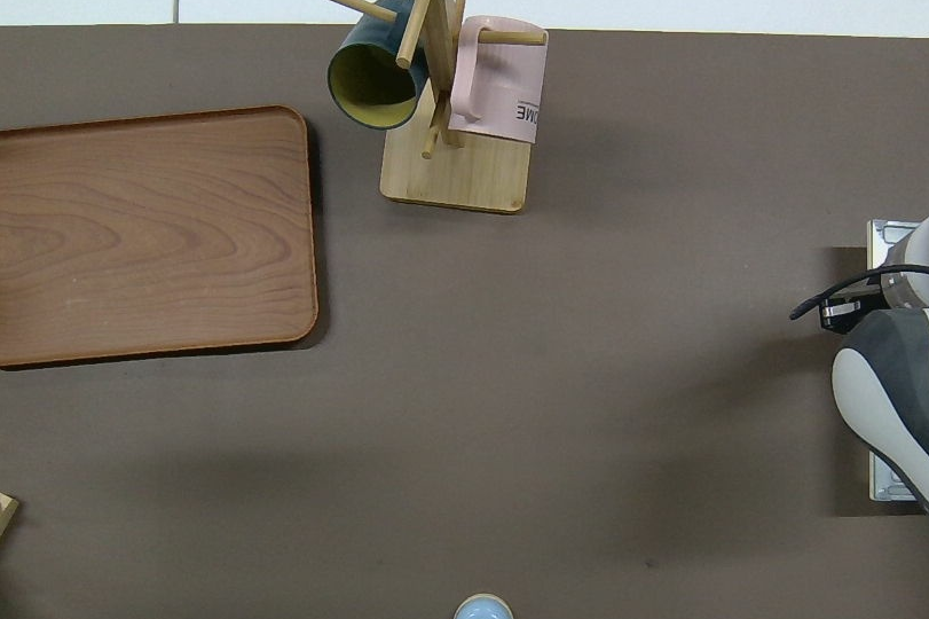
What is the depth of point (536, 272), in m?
0.868
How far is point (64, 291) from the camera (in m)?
0.851
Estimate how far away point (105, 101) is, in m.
0.879
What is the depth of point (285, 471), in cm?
84.4
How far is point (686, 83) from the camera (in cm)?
88.5
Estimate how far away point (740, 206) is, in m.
0.876
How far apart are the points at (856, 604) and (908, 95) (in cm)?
56.8
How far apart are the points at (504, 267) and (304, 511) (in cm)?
34.3
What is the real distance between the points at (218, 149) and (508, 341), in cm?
38.7
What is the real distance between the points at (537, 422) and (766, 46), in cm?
49.7
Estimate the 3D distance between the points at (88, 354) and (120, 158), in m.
0.222
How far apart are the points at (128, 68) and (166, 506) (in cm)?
49.1
